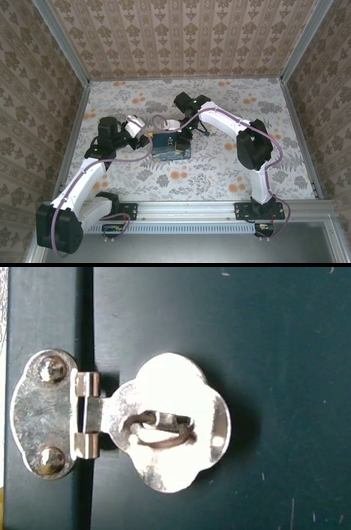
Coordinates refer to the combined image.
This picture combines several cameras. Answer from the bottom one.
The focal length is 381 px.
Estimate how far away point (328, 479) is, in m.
0.064
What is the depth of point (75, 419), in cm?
6.7
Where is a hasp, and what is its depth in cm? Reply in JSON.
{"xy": [112, 422], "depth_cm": 6.6}
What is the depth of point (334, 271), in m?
0.066
